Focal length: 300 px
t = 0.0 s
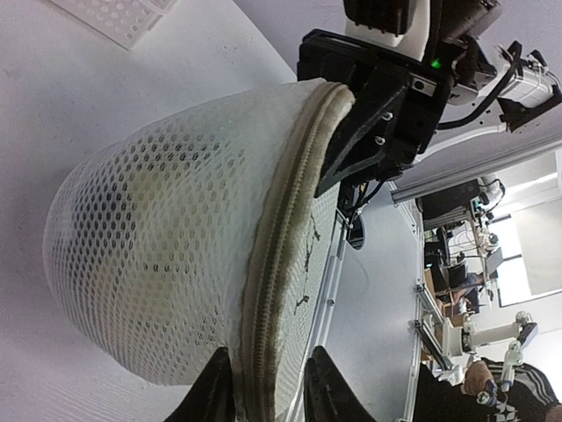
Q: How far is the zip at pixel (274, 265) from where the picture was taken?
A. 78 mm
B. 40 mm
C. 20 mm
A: A
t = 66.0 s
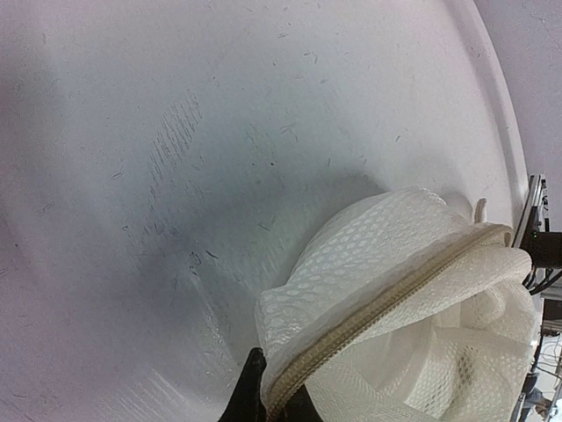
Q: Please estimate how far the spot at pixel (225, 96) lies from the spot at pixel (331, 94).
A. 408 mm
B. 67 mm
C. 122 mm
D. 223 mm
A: B
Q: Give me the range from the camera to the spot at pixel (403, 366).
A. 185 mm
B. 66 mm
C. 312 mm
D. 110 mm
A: A
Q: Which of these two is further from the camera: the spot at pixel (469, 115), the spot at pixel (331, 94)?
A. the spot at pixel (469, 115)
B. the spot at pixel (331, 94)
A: A
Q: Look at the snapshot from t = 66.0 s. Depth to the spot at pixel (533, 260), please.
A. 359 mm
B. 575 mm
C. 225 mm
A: A
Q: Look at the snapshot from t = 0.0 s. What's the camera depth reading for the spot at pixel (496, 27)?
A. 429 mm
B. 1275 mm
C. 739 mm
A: A
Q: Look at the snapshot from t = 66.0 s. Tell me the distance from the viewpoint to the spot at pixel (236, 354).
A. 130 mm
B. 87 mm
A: A
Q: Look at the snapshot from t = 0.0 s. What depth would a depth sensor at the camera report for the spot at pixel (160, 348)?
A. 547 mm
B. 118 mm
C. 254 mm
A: B
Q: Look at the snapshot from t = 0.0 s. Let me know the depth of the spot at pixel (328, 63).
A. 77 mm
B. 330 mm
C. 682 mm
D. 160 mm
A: D
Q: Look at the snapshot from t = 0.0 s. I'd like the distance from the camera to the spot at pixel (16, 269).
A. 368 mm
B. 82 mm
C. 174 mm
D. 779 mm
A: C
